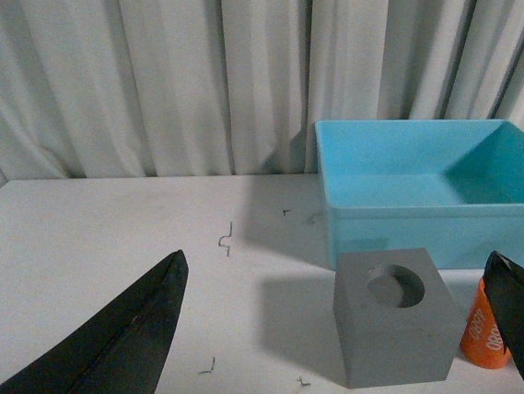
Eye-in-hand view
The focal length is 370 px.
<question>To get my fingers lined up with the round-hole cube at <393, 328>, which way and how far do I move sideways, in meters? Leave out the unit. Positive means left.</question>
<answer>-0.069</answer>
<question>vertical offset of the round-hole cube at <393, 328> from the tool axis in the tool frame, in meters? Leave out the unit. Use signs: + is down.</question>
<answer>0.175</answer>
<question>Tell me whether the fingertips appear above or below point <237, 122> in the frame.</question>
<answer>below</answer>
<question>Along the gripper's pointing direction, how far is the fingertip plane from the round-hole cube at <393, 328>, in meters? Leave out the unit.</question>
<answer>0.110</answer>
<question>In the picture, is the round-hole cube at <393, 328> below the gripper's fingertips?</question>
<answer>yes</answer>
